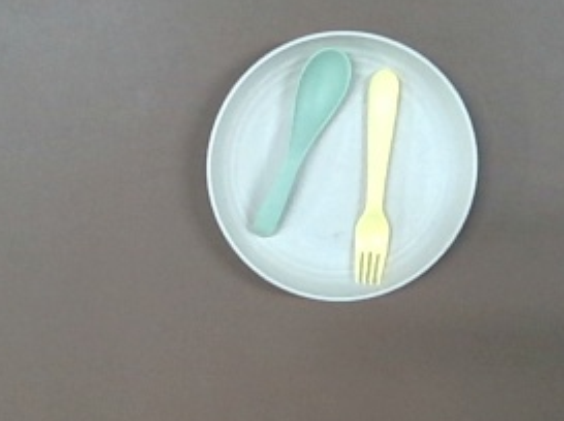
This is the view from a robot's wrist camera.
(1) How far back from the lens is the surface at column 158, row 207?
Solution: 61.6cm
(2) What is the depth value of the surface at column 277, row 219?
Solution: 61.0cm
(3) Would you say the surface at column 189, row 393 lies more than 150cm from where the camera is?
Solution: Nope
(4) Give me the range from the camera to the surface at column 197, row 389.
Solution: 63.1cm
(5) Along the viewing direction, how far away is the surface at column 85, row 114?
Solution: 60.6cm
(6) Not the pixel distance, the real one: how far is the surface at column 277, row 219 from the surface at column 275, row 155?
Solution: 4.9cm
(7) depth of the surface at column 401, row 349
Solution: 63.2cm
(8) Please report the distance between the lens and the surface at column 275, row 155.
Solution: 61.2cm
